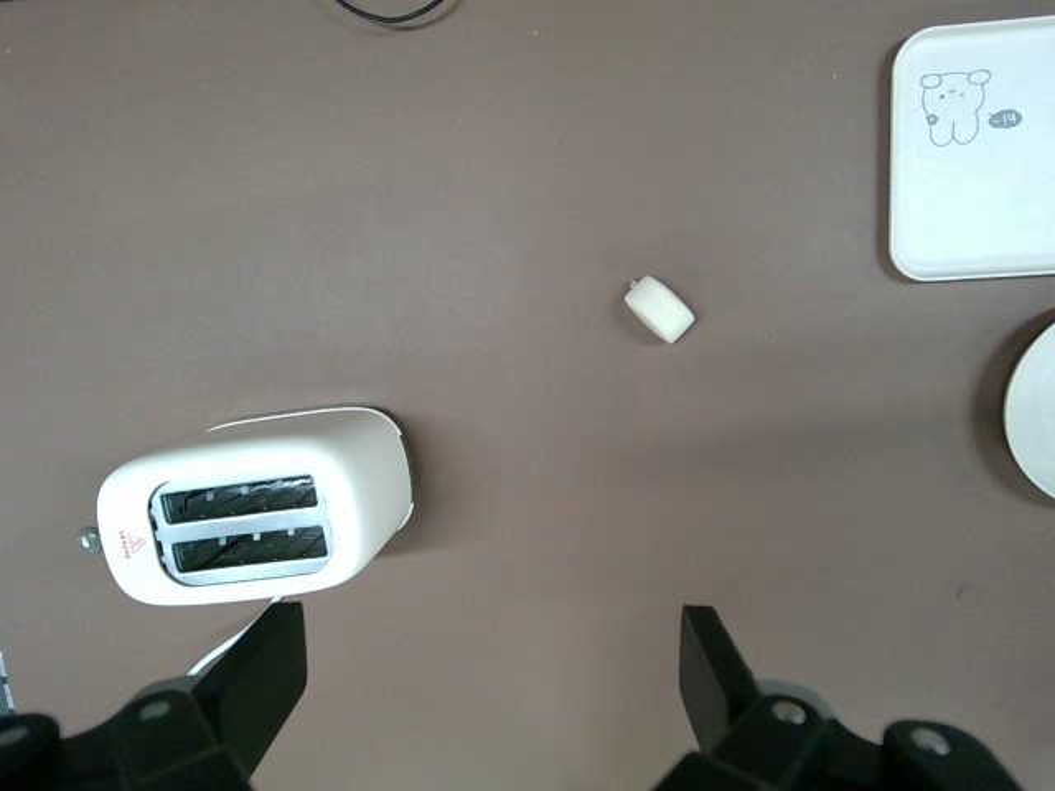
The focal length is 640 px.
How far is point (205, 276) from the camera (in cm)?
64.2
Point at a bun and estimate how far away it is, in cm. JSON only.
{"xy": [660, 310], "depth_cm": 58.7}
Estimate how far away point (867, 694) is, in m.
0.657
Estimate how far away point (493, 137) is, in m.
0.606
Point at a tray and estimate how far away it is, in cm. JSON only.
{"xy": [981, 149], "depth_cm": 57.7}
